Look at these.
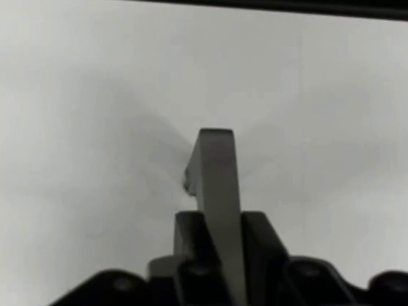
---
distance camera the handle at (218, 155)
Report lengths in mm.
Approximately 180 mm.
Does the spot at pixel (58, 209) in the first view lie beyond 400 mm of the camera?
No.
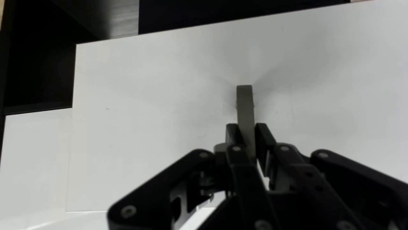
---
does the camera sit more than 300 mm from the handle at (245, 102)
No.
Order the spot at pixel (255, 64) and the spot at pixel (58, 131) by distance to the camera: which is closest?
The spot at pixel (255, 64).
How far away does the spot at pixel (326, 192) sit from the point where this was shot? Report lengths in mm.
Approximately 87 mm.
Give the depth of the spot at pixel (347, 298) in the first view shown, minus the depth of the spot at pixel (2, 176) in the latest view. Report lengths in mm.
-357 mm.
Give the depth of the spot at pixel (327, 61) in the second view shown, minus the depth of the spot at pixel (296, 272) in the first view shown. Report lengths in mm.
83 mm.
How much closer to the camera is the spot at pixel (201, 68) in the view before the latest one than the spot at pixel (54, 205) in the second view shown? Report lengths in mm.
227 mm.
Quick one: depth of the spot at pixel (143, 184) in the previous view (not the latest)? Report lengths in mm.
Approximately 200 mm.
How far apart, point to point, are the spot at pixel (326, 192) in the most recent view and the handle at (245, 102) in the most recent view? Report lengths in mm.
Approximately 98 mm.
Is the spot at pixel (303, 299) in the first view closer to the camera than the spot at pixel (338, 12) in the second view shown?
Yes.
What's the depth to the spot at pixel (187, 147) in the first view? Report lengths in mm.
Approximately 209 mm.
